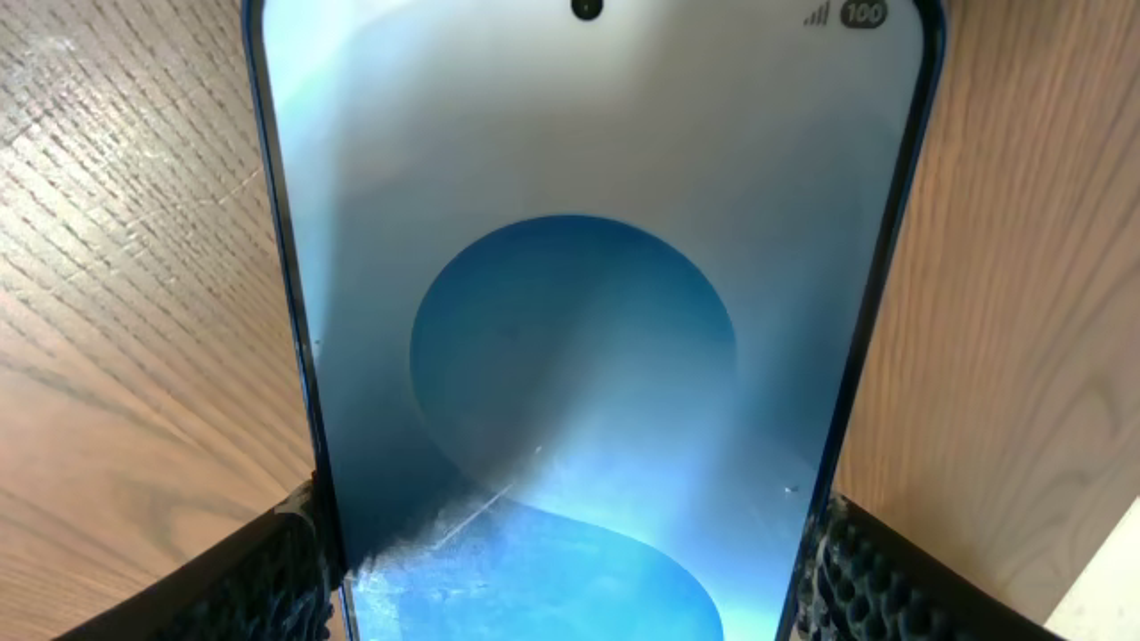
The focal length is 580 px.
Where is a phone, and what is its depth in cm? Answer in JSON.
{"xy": [592, 178], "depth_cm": 6.9}
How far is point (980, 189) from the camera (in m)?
0.22
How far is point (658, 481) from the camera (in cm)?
8.5
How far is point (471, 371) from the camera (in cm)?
7.9
